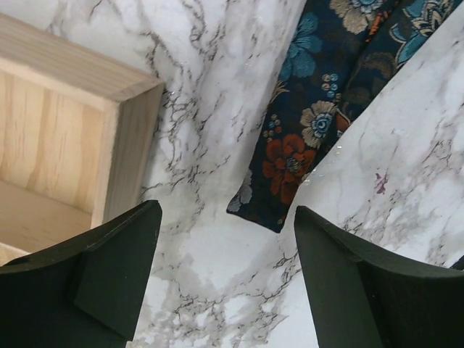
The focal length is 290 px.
end effector approach distance the fabric at (350,45) (centimetres) = 3.8
sideways move to the fabric at (350,45) (centimetres; positive means right) = 5.6
